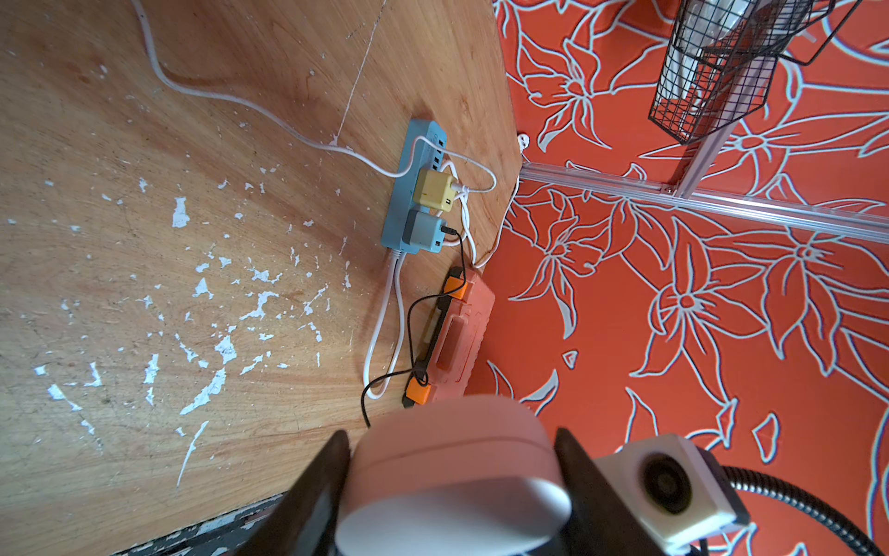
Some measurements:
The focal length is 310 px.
[request] Determine the physical width of the yellow adapter at x=433, y=192.
[reply] Roughly 0.050 m.
[request] What distance separates the blue power strip at x=427, y=157 from the camera?
[reply] Roughly 0.396 m.
